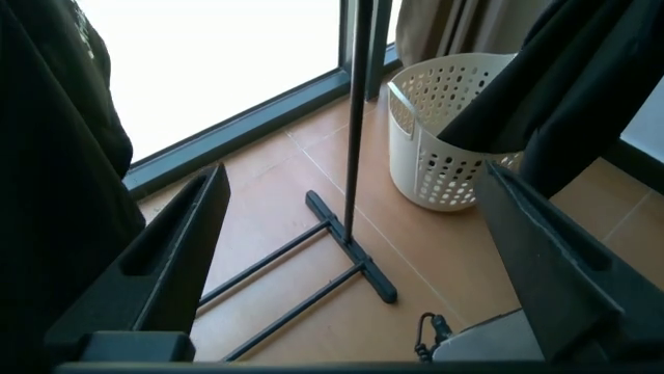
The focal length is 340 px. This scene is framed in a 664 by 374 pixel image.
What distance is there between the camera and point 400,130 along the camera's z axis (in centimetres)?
75.8

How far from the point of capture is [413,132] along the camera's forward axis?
71.2cm

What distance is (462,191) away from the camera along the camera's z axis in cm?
79.3
